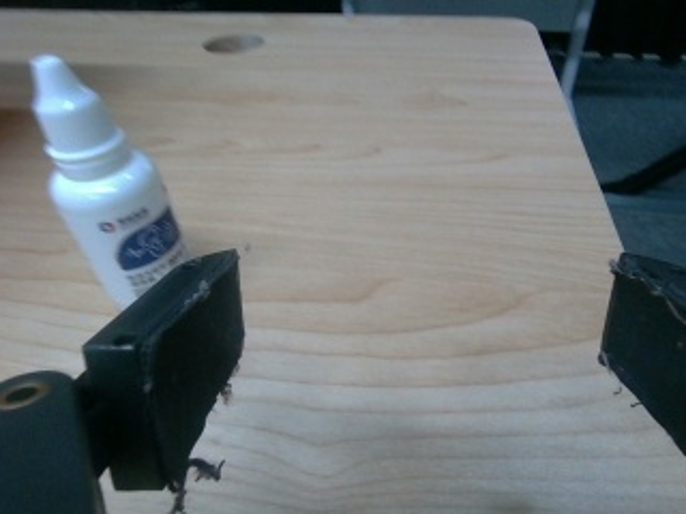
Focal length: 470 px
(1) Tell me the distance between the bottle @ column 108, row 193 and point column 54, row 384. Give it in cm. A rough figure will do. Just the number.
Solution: 9
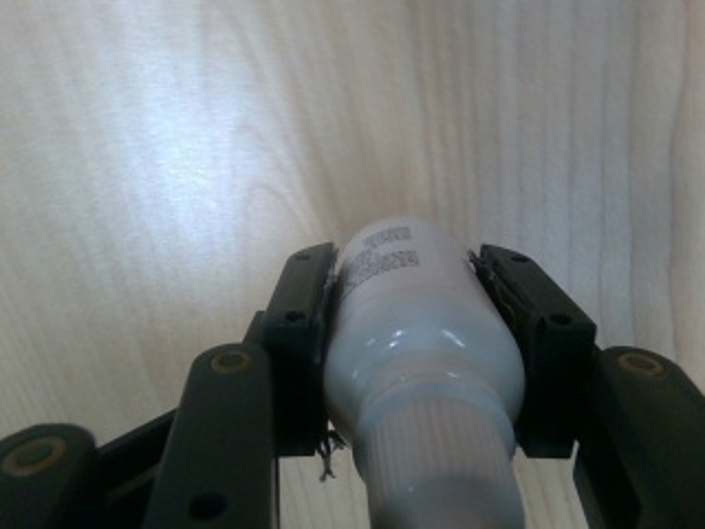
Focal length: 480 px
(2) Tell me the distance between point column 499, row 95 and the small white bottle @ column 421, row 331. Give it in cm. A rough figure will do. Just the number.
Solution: 8
